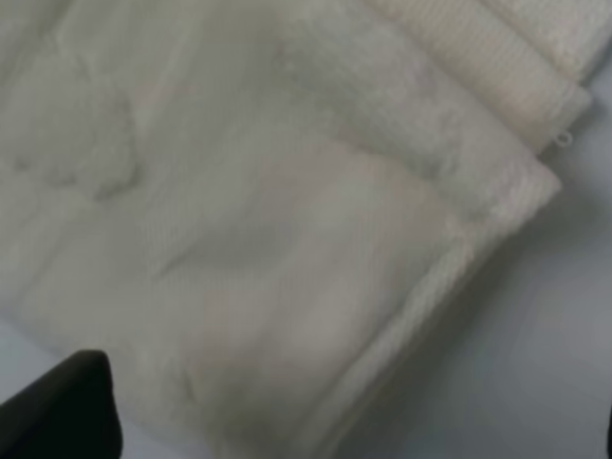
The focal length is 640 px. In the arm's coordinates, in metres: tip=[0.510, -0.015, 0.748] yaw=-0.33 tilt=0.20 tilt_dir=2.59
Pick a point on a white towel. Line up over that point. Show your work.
White towel: at (560, 6)
Spot straight below the gripper: (370, 338)
Gap right in the image ≈ 0.032 m
Gap up in the image ≈ 0.064 m
Image right, in the arm's axes = (cos(yaw), sin(yaw)) = (cos(-0.33), sin(-0.33)) = (0.946, -0.324)
Image up, in the arm's axes = (-sin(yaw), cos(yaw)) = (0.324, 0.946)
Move = gap right × image right + gap up × image up = 0.032 × (0.946, -0.324) + 0.064 × (0.324, 0.946) = (0.051, 0.050) m
Target = tip + move = (0.510, -0.015) + (0.051, 0.050) = (0.561, 0.035) m
Distance to move = √(0.051² + 0.050²) = 0.071 m
Lined up to begin with (within 0.02 m)? 0.071 ≥ 0.02, so no
